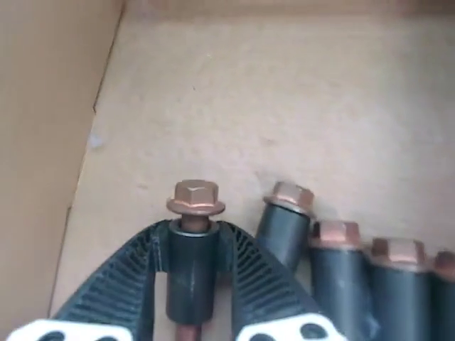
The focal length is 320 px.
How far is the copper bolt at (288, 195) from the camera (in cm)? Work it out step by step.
Actual size ≈ 1.7 cm
Edges: (272, 191), (312, 203)
Size in the image = √((312 - 272)² + (203 - 191)²) = 42 px
Depth = focal length × actual size / size in the image = 320 × 1.7 / 42 = 13.0 cm
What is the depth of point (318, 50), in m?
0.157
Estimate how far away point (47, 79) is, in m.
0.158
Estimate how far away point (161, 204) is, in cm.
16.4
